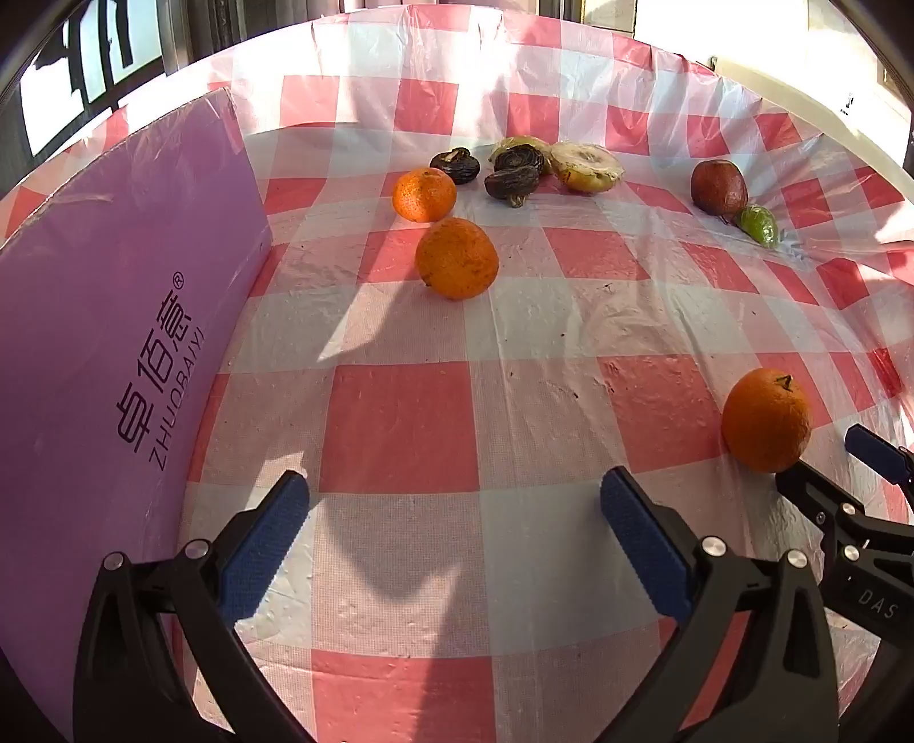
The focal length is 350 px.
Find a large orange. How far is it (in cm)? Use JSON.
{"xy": [455, 256], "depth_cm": 14.2}
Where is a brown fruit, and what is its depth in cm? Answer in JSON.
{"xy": [718, 187], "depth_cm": 22.7}
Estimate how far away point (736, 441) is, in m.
0.107
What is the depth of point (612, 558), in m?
0.098
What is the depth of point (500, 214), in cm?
22.3
